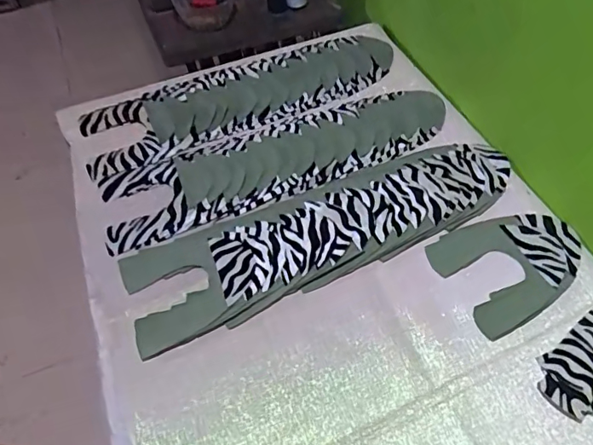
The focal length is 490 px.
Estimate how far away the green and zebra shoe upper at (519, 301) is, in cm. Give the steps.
Edge pixels: (473, 319), (578, 239)
Real size ≈ 17.4 cm
Apparent size = √((578 − 473)² + (319 − 239)²) = 132 px
Distance = focal length × real size ÷ apparent size = 490 × 17.4 ÷ 132 = 64.6 cm
